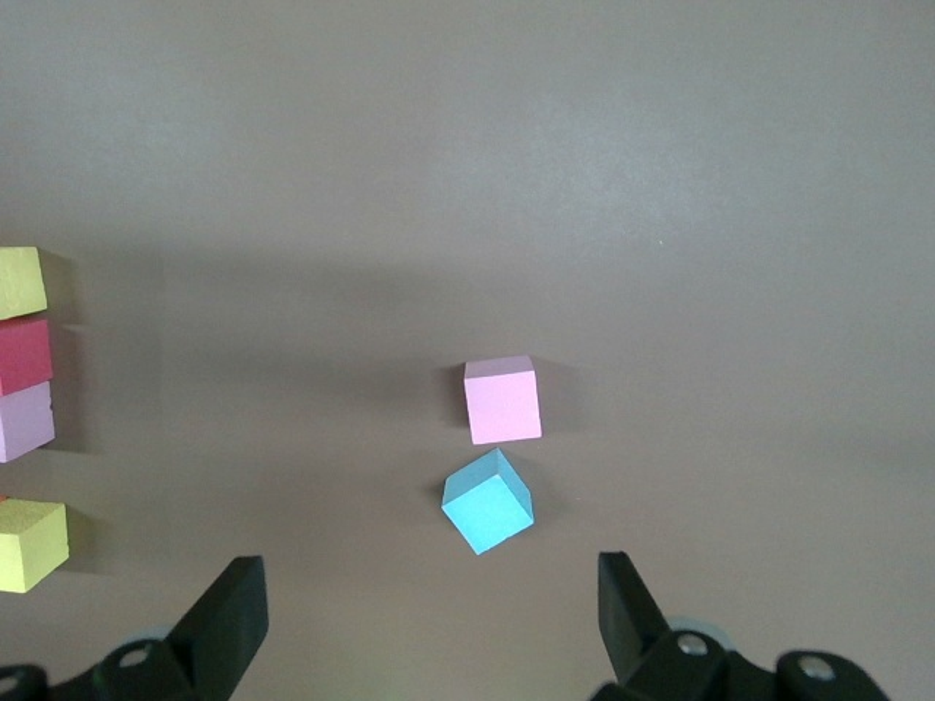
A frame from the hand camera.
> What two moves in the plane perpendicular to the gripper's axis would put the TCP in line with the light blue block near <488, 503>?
The gripper should go 30 mm right and 113 mm down.
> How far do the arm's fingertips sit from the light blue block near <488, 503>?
Estimated at 349 mm.
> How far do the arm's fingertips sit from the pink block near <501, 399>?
Estimated at 314 mm.
